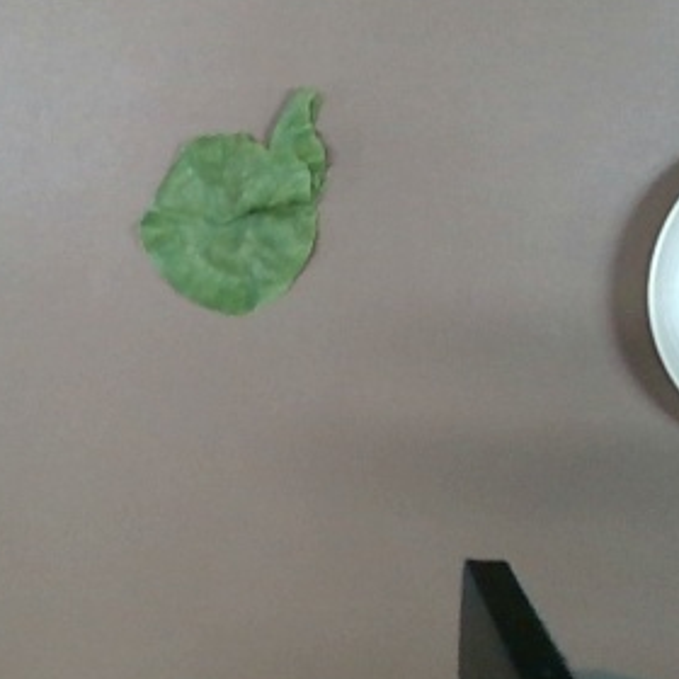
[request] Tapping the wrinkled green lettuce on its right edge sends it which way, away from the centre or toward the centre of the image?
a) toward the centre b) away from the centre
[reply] b)
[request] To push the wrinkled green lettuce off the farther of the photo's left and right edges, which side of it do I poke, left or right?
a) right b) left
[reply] b)
